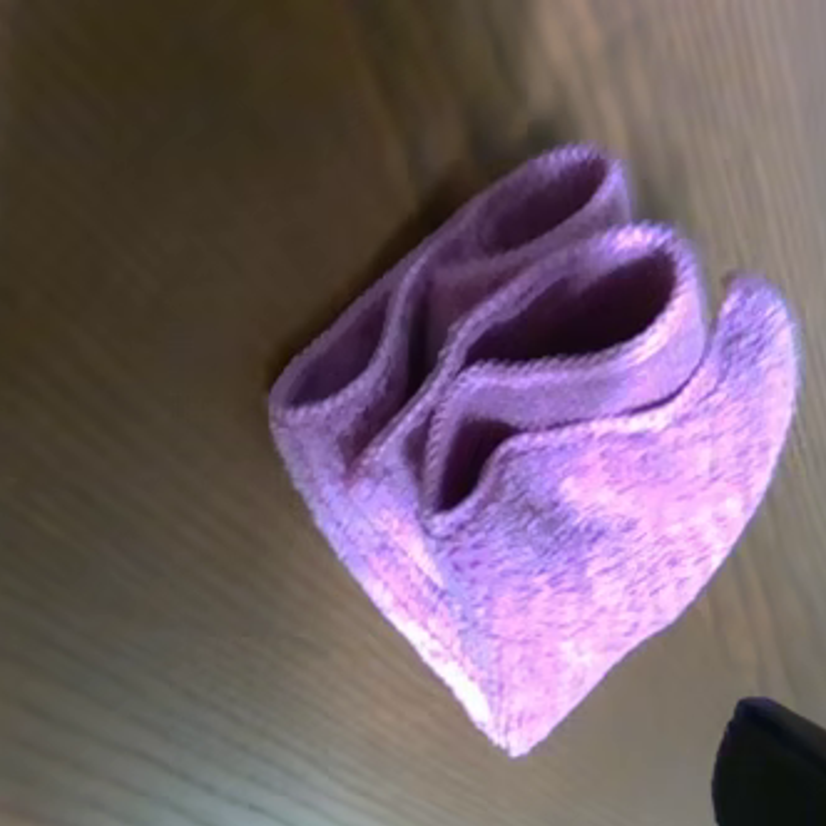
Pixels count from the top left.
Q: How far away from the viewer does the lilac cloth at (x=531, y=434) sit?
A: approx. 16.3 centimeters
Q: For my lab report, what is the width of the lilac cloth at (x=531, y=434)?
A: approx. 9.9 centimeters
